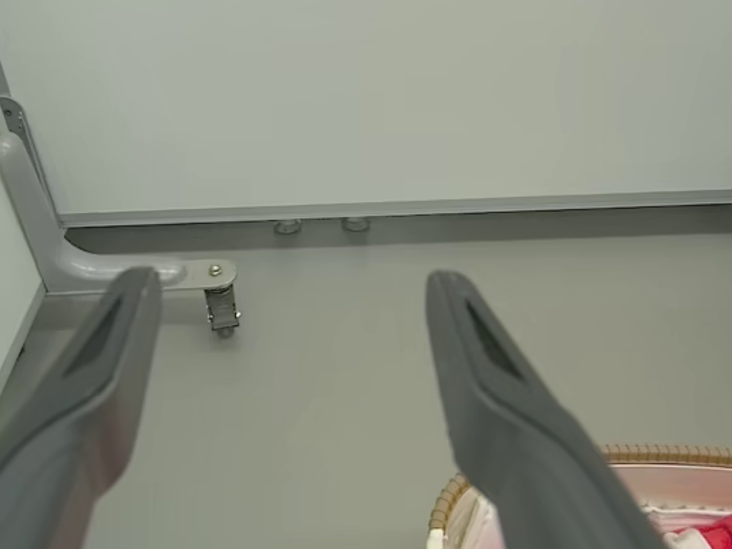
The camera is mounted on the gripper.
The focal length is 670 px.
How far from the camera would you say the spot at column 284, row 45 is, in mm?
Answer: Approx. 684 millimeters.
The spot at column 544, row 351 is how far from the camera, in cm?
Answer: Approx. 75 centimeters.
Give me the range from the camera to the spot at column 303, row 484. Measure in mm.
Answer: Approx. 615 millimeters.
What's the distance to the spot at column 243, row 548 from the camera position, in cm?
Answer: Approx. 57 centimeters.
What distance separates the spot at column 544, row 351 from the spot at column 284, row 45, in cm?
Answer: Approx. 43 centimeters.
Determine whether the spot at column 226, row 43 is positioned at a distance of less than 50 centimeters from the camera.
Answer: Nope.
